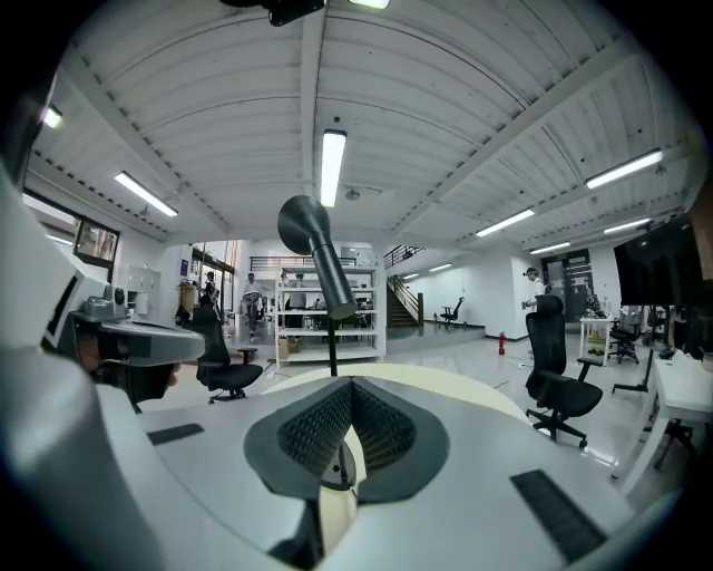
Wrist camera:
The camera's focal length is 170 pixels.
Query: Pixel (265,176): less than 4 m from camera?
Result: Yes.
Query: Of the two, pixel (381,191) and pixel (382,207), which is closest to the camera?
Result: pixel (381,191)
Query: For pixel (490,270) and pixel (199,311), which is farther from the camera?
Result: pixel (490,270)
Query: I want to know how far pixel (308,339) is from the camera. Report lengths in m.
Result: 4.15
Query: please estimate depth for pixel (471,162)
Report lengths in m.
Result: 1.52
Query: how far away is pixel (199,311) from pixel (265,176)
Report lengths in m.
Result: 1.96
